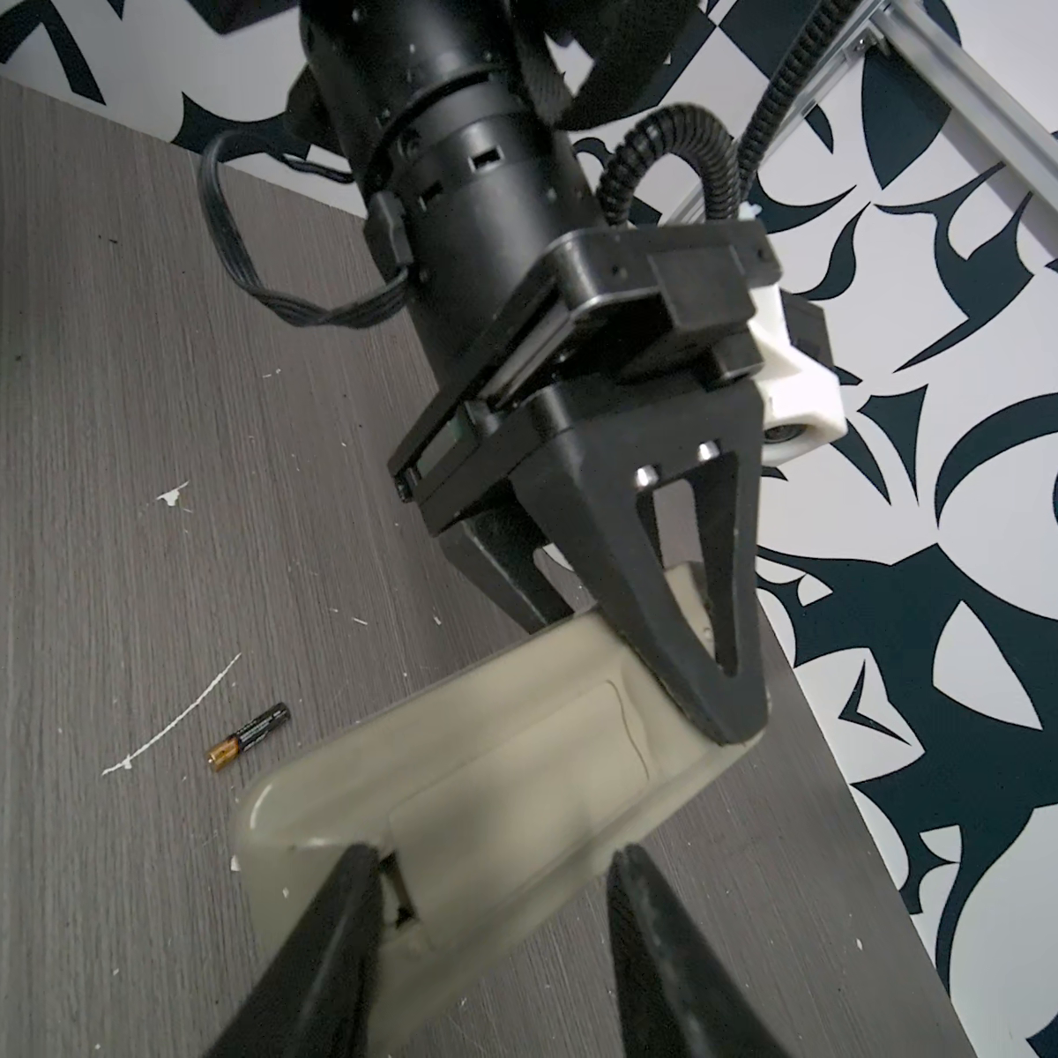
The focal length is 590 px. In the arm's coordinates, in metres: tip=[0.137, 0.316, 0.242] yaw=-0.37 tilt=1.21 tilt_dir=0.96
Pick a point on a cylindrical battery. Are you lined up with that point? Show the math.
Cylindrical battery: pixel (248, 737)
Where the gripper would land if it went straight down: (447, 890)
Gap right in the image ≈ -0.001 m
Gap up in the image ≈ 0.094 m
Image right, in the arm's axes = (cos(yaw), sin(yaw)) = (cos(-0.37), sin(-0.37)) = (0.932, -0.362)
Image up, in the arm's axes = (-sin(yaw), cos(yaw)) = (0.362, 0.932)
Move = gap right × image right + gap up × image up = -0.001 × (0.932, -0.362) + 0.094 × (0.362, 0.932) = (0.033, 0.088) m
Target = tip + move = (0.137, 0.316) + (0.033, 0.088) = (0.170, 0.404) m
Length of the move = √(0.033² + 0.088²) = 0.094 m
Lined up (within 0.02 m)? 0.094 ≥ 0.02, so no
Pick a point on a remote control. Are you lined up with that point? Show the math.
Remote control: pixel (468, 788)
Where the gripper would land if it went straight down: (447, 890)
Gap right in the image ≈ 0.002 m
Gap up in the image ≈ 0.015 m
Image right, in the arm's axes = (cos(yaw), sin(yaw)) = (cos(-0.37), sin(-0.37)) = (0.932, -0.362)
Image up, in the arm's axes = (-sin(yaw), cos(yaw)) = (0.362, 0.932)
Move = gap right × image right + gap up × image up = 0.002 × (0.932, -0.362) + 0.015 × (0.362, 0.932) = (0.007, 0.013) m
Target = tip + move = (0.137, 0.316) + (0.007, 0.013) = (0.144, 0.329) m
Length of the move = √(0.007² + 0.013²) = 0.015 m
Lined up (within 0.02 m)? 0.015 < 0.02, so yes
